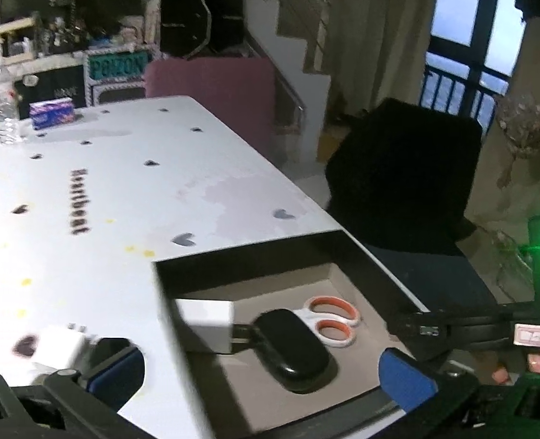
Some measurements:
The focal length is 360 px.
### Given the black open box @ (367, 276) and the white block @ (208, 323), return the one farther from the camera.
black open box

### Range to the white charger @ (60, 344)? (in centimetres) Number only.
24.7

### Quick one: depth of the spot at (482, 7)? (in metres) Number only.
1.913

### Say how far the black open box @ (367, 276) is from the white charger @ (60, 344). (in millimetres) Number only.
290

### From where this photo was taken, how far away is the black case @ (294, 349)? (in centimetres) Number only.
27.3

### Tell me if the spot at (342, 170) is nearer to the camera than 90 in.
Yep

